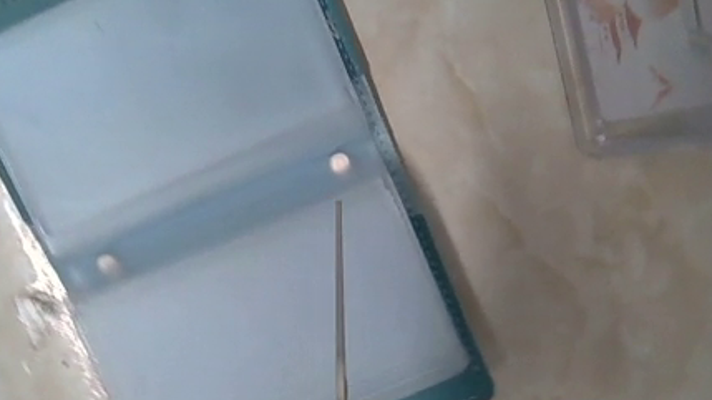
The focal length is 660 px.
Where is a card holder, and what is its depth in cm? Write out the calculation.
Location: (165, 93)
Edge pixels: (60, 278), (386, 127)
Apparent span = sqrt((386 - 60)^2 + (278 - 127)^2) = 359 px
Physical span: about 10.2 cm
Distance = focal length * physical span / apparent span = 660 * 10.2 / 359 = 18.8 cm
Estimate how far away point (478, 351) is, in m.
0.202
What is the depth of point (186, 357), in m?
0.197
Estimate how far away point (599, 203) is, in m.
0.194
